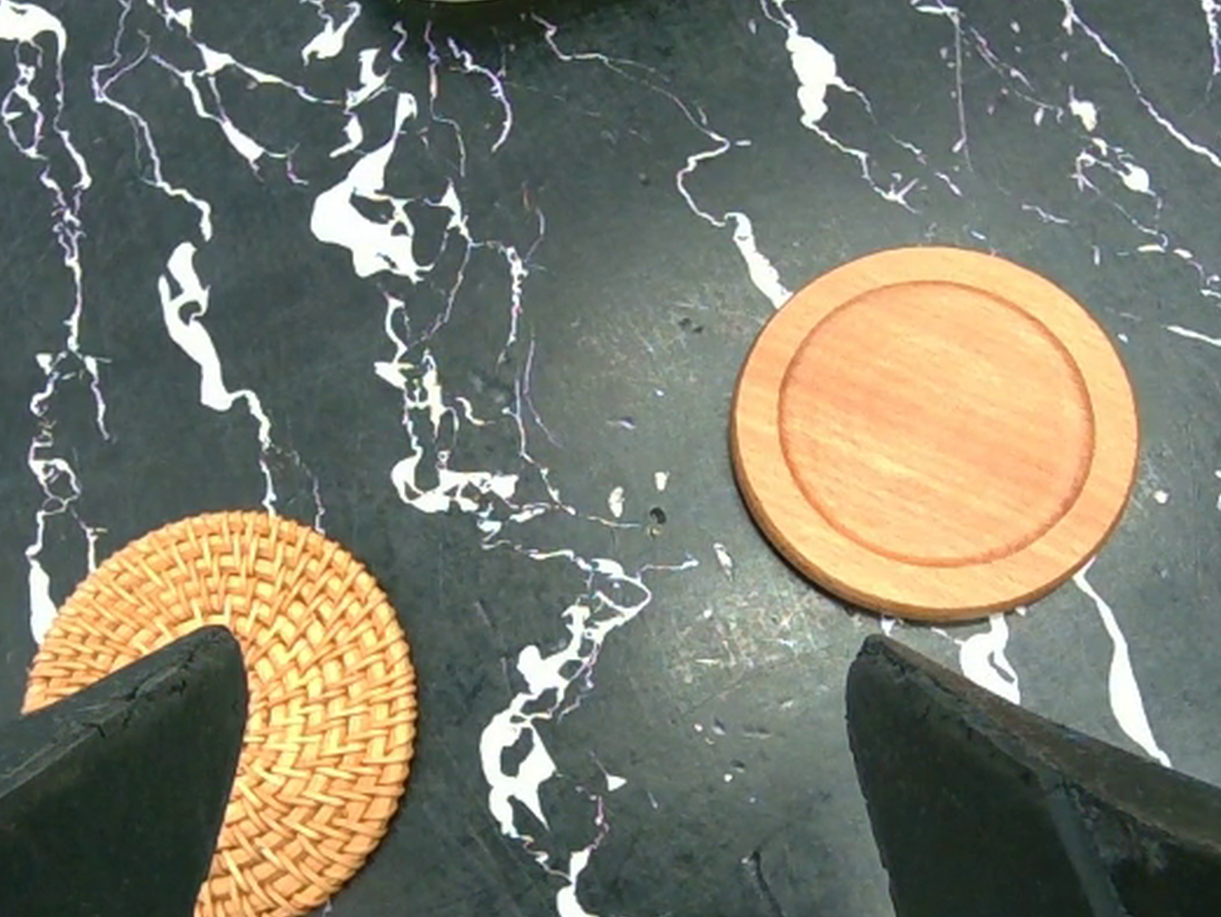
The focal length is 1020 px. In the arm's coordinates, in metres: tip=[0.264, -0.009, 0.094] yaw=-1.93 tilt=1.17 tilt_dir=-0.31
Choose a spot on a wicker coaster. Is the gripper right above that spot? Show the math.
Wicker coaster: at (244, 571)
Where the gripper would land: (591, 715)
Error right in the picture: about -0.082 m
Error up in the picture: about 0.034 m
Picture right, in the arm's axes = (cos(yaw), sin(yaw)) = (cos(-1.93), sin(-1.93)) = (-0.352, -0.936)
Picture up, in the arm's axes = (-sin(yaw), cos(yaw)) = (0.936, -0.352)
Move = error right * picture right + error up * picture up = -0.082 * (-0.352, -0.936) + 0.034 * (0.936, -0.352) = (0.061, 0.065) m
New position = tip + move = (0.264, -0.009) + (0.061, 0.065) = (0.325, 0.056) m
Distance to move = sqrt(0.061^2 + 0.065^2) = 0.089 m
Lined up (within 0.02 m)? 0.089 >= 0.02, so no
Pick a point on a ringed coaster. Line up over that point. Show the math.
Ringed coaster: at (932, 419)
Where the gripper would land: (591, 715)
Error right in the picture: about 0.080 m
Error up in the picture: about 0.064 m
Picture right, in the arm's axes = (cos(yaw), sin(yaw)) = (cos(-1.93), sin(-1.93)) = (-0.352, -0.936)
Picture up, in the arm's axes = (-sin(yaw), cos(yaw)) = (0.936, -0.352)
Move = error right * picture right + error up * picture up = 0.080 * (-0.352, -0.936) + 0.064 * (0.936, -0.352) = (0.032, -0.097) m
New position = tip + move = (0.264, -0.009) + (0.032, -0.097) = (0.296, -0.106) m
Distance to move = sqrt(0.032^2 + (-0.097)^2) = 0.102 m
Lined up before the move (within 0.02 m)? 0.102 >= 0.02, so no
